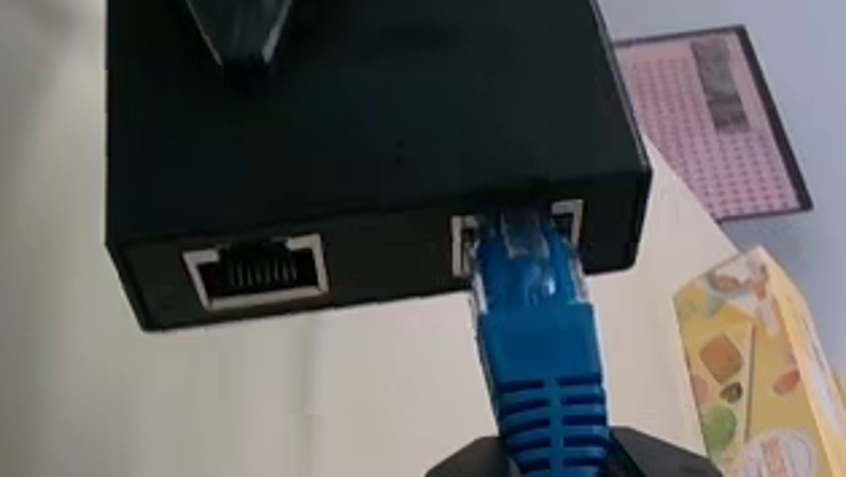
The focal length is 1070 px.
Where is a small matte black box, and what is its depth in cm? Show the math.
Position in the image: (448, 95)
Opposite edges: (109, 143), (614, 78)
Size in the image = sqrt((614 - 109)^2 + (143 - 78)^2) = 509 px
Real size ≈ 5.7 cm
Distance from the camera = focal length * real size / size in the image = 1070 * 5.7 / 509 = 12.0 cm
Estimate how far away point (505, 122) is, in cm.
11.6
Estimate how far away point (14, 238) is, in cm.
22.7
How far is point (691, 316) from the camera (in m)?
0.610
